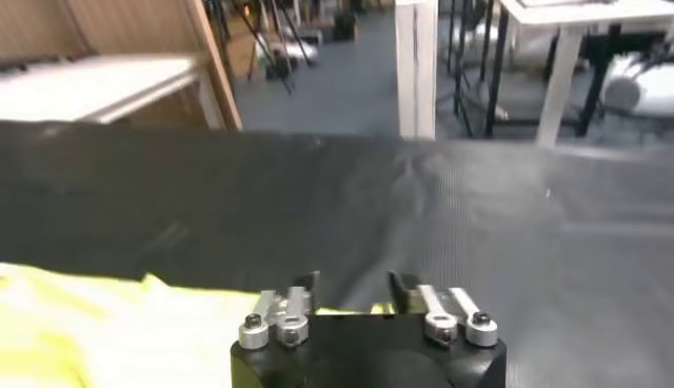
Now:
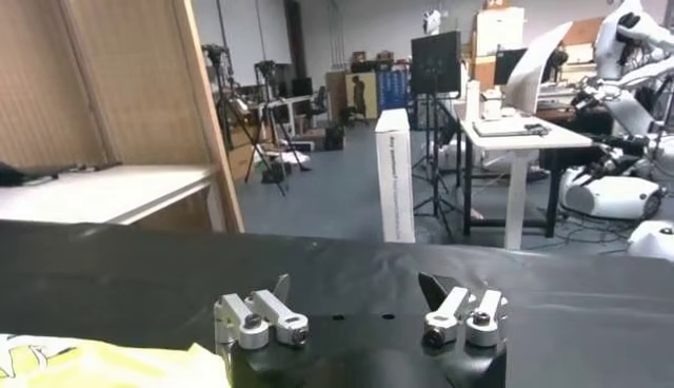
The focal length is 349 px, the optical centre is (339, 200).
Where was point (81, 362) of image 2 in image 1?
[10, 293]
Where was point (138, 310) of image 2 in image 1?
[94, 226]
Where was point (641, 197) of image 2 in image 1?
out of view
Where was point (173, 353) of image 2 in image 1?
[122, 286]
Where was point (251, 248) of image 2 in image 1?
[238, 147]
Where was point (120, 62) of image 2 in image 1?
out of view
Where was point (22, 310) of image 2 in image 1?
out of view
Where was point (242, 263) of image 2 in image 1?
[226, 165]
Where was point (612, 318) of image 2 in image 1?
out of view
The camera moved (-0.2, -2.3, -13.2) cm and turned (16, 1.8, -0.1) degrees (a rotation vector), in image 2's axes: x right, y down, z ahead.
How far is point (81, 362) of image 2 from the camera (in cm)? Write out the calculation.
Same point in image 1: (10, 293)
Lens distortion: small
Corrected for the turn = (10, 293) rotated by (-16, -1.8, 0.1) degrees = (-57, 414)
Shift in x = -57 − 81 = -138 px
Pixels from centre = -57 − 339 = -396 px
Depth = (focal length × move right − pixels from centre × move ahead) / shift = (349 × (-0.2) − (-396) × (-13.2)) / (-138) = (-69.8 − 5227.2) / (-138) = -5297 / (-138) = 38.4 cm
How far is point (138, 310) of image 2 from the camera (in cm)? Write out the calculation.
Same point in image 1: (94, 226)
Lens distortion: small
Corrected for the turn = (94, 226) rotated by (-16, -1.8, 0.1) degrees = (61, 330)
Shift in x = 61 − 138 = -77 px
Pixels from centre = 61 − 339 = -278 px
Depth = (focal length × move right − pixels from centre × move ahead) / shift = (349 × (-0.2) − (-278) × (-13.2)) / (-77) = (-69.8 − 3669.6) / (-77) = -3739.4 / (-77) = 48.6 cm
